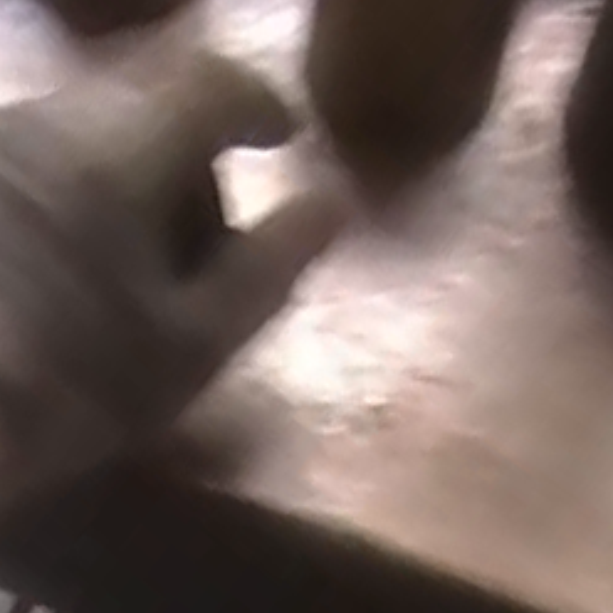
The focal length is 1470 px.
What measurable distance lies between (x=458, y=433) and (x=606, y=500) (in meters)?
0.046

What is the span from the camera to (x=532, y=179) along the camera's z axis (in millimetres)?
501

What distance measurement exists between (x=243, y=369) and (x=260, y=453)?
0.027 meters

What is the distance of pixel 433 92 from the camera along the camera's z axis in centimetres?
50.0

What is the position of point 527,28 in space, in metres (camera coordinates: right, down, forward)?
(0.075, -0.095, 0.529)

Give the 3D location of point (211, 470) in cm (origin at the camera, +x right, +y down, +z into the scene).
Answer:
(-2.7, 4.6, 41.5)

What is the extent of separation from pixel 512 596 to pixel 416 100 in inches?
6.86

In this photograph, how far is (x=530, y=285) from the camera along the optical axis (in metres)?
0.478

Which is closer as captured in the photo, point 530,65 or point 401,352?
point 401,352

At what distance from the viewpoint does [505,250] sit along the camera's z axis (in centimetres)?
48.3

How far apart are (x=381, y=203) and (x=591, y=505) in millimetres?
129

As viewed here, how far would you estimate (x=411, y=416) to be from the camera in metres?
0.439

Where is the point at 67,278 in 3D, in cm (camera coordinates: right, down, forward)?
(-5.9, -0.7, 36.7)

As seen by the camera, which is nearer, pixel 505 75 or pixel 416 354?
pixel 416 354

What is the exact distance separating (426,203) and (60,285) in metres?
0.160

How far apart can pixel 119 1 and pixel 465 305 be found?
0.168m

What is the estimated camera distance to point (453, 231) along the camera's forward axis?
0.484 metres

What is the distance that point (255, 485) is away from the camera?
0.417m

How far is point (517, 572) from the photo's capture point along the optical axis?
16.32 inches

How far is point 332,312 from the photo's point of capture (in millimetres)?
456

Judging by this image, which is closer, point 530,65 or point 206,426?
point 206,426
